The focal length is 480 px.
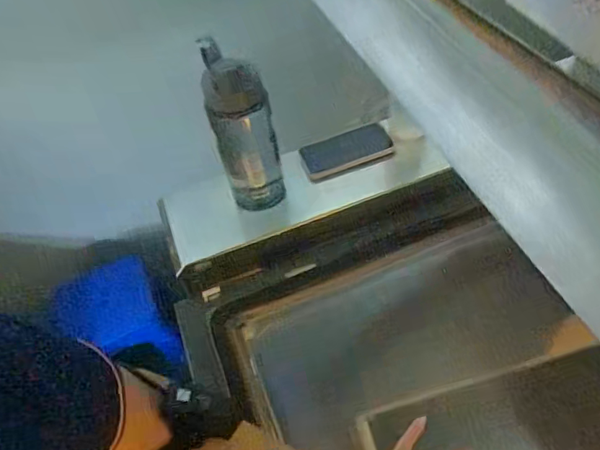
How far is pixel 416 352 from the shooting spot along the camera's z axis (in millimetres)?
705

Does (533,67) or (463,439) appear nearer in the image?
(463,439)

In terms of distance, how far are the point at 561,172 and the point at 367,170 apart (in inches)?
13.29

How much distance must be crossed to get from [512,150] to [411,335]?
386 mm

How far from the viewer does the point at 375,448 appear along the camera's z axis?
1.912ft

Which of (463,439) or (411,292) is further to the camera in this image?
(411,292)

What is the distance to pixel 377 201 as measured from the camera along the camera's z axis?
0.793 m

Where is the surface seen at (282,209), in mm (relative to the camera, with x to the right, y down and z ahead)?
(-29, -26, 825)

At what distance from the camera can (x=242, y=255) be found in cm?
77.6

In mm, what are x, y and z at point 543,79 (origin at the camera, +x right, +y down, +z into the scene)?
(358, -214, 690)

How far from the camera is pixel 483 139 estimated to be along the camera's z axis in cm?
83.2

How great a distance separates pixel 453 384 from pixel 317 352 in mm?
201

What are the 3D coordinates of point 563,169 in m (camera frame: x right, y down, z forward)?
(0.458, -0.096, 0.818)

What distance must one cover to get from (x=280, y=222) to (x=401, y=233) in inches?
8.20

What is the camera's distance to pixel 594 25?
645 mm

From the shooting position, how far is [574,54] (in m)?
0.692

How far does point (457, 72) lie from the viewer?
2.386 ft

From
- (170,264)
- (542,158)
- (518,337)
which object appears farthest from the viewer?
(542,158)

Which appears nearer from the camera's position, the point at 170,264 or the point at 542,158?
the point at 170,264

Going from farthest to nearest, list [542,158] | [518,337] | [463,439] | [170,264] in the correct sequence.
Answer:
[542,158], [170,264], [518,337], [463,439]

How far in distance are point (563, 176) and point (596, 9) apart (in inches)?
11.35

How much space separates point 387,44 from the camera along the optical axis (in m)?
0.683

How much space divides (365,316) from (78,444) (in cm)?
42.4
